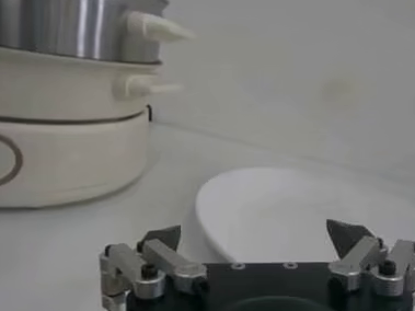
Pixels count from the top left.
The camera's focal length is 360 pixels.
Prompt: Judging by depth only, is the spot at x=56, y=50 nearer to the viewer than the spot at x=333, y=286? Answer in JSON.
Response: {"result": false}

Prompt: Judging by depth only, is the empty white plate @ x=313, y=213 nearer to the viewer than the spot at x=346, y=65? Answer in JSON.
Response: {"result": true}

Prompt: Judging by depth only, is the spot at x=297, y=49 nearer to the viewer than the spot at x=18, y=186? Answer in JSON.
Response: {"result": false}

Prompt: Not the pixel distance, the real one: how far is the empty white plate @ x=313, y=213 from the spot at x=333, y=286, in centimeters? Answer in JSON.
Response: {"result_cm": 30.9}

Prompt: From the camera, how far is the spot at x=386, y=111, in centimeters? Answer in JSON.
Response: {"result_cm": 64.3}

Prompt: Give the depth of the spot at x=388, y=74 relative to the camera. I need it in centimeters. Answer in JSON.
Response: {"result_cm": 62.9}

